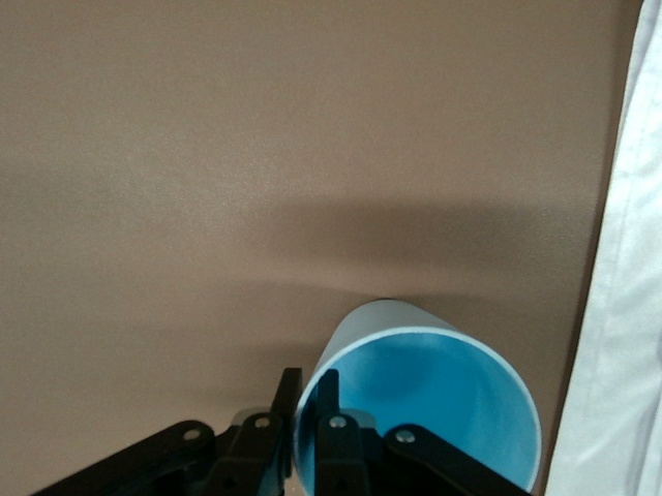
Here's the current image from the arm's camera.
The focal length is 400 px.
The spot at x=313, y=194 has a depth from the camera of one hundred ninety-five millimetres.
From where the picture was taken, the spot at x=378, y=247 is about one hundred ninety-eight millimetres away.
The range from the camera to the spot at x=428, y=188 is one hundred ninety-four millimetres.
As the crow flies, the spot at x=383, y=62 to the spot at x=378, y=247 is eighty-eight millimetres.
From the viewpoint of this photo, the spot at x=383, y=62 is one hundred eighty-eight millimetres away.
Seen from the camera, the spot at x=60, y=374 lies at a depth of two hundred seven millimetres.
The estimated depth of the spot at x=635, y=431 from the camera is two hundred five millimetres.
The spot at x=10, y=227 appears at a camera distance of one hundred ninety-nine millimetres.
